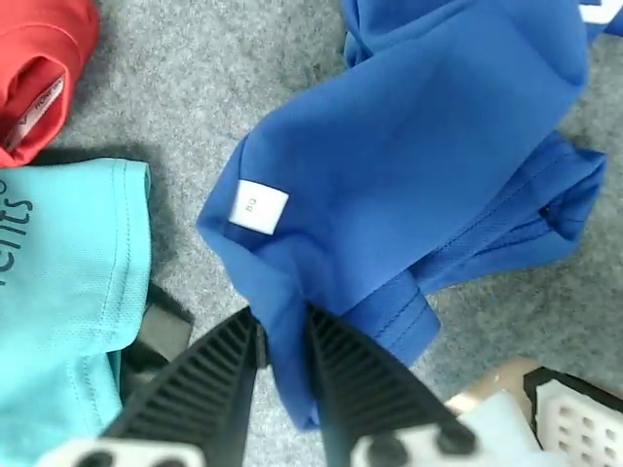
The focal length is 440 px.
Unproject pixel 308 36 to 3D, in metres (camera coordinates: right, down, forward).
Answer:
(-0.001, -0.092, 0.205)

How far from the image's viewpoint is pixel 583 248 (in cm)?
19.9

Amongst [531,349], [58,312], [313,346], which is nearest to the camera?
[313,346]

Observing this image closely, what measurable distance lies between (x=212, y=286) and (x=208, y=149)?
73 mm

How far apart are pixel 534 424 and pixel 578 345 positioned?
4.5 centimetres

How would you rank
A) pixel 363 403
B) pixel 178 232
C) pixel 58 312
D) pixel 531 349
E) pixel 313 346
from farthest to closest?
pixel 178 232 → pixel 531 349 → pixel 58 312 → pixel 313 346 → pixel 363 403

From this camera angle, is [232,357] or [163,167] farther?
[163,167]

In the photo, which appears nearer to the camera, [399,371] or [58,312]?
[399,371]

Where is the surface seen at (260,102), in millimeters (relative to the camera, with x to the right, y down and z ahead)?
(-24, -64, 215)

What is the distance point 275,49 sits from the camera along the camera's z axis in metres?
0.21

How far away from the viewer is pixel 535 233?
7.03 inches

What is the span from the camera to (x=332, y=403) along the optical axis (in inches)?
3.57

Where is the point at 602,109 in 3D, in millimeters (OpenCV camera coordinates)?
(125, -54, 188)

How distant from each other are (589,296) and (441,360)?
7.4 cm

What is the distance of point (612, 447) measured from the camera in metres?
0.20

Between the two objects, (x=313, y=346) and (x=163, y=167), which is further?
(x=163, y=167)

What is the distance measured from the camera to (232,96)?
0.22 meters

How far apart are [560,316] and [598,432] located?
0.05m

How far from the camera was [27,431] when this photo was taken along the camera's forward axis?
0.629 ft

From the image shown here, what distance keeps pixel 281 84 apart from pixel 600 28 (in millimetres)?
130

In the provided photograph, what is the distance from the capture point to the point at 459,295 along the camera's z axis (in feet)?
0.70

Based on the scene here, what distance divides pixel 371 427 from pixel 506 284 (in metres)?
0.15

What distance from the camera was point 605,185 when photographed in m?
0.19
